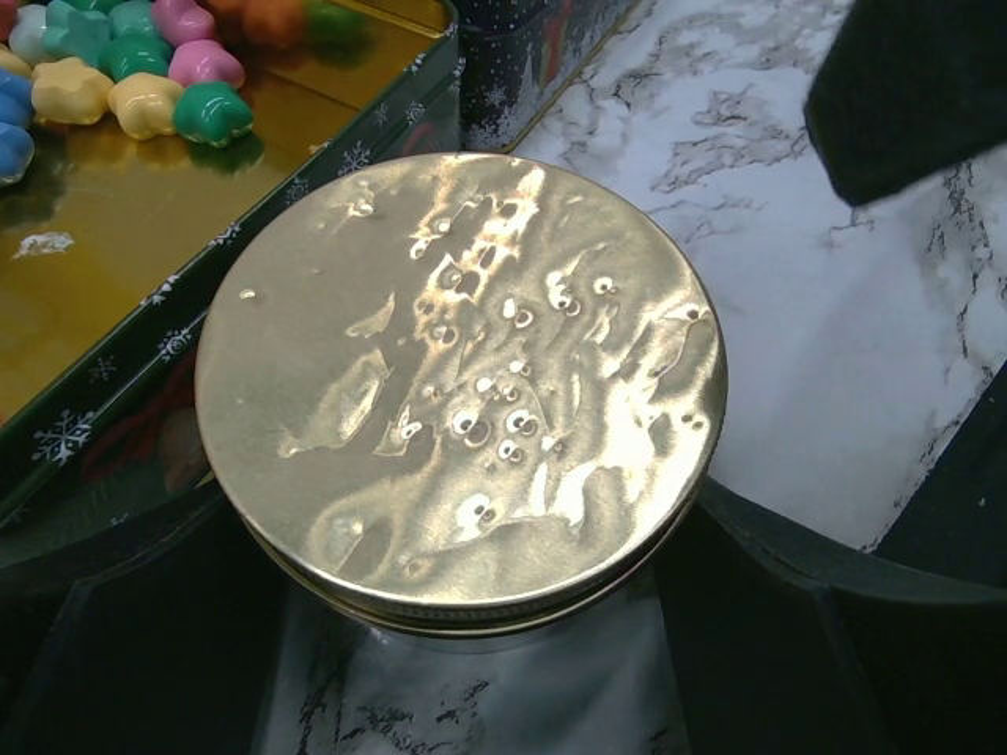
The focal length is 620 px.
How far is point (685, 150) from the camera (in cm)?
21.8
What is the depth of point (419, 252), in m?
0.102
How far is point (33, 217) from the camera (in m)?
0.182
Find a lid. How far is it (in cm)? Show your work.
Position in the image: (464, 386)
Opposite edges: (262, 543), (662, 232)
Span in the image = sqrt((662 - 262)**2 + (543 - 232)**2) = 507 px
Real span ~ 7.9 cm
Distance = focal length * real span / span in the image = 620 * 7.9 / 507 = 9.7 cm
